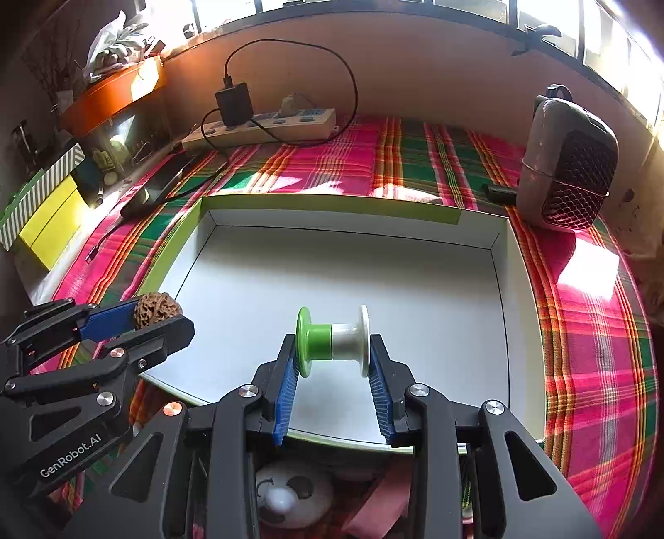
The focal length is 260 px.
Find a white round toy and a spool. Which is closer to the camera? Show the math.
White round toy: at (296, 494), depth ≈ 8.1 cm
Spool: at (316, 341), depth ≈ 10.5 cm
Comparison: 8.1 < 10.5
Answer: white round toy
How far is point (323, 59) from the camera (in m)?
0.301
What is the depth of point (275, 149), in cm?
30.1
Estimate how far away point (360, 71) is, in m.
0.309
